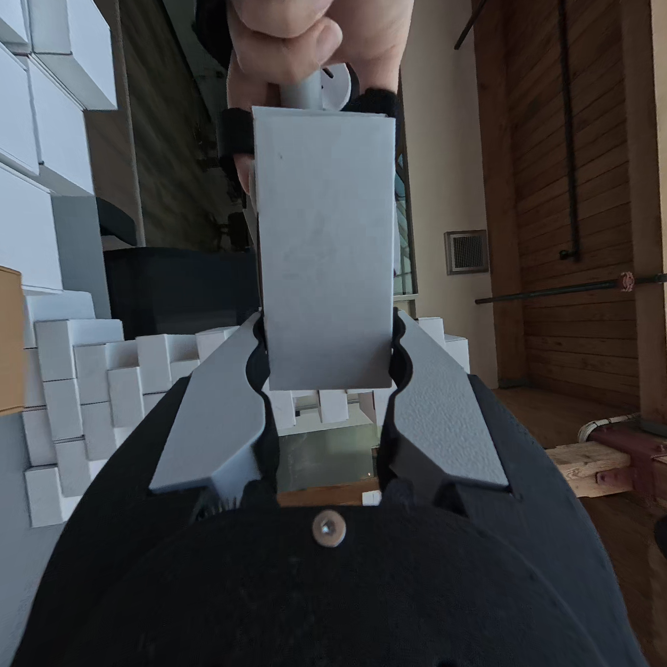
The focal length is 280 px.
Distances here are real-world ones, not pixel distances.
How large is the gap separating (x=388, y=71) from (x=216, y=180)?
5.83 metres

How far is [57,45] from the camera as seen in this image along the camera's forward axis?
1.365ft

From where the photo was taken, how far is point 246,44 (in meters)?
0.12

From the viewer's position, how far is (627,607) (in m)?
2.06

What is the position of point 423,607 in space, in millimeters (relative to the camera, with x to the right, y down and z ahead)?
(13, 40, 41)

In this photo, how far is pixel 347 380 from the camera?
0.12 meters

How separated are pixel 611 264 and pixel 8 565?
3025mm

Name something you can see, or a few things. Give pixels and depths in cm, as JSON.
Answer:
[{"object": "white box", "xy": [324, 245], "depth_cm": 10.4}, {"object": "vent grille", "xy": [465, 252], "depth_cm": 267.7}, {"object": "wood-panelled wall", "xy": [577, 180], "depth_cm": 213.2}]

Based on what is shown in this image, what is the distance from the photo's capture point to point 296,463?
108.86 inches

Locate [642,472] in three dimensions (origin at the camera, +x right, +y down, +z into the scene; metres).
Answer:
(1.547, 0.698, 1.401)

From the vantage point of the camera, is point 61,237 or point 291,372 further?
point 61,237

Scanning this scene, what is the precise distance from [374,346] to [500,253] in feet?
10.33

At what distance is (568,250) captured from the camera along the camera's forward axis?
7.372 feet

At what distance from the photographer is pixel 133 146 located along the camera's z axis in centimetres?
241.3

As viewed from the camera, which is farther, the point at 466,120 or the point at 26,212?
the point at 466,120

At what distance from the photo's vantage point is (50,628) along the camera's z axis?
4.3 cm

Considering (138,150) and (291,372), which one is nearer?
(291,372)

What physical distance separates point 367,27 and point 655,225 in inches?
87.65
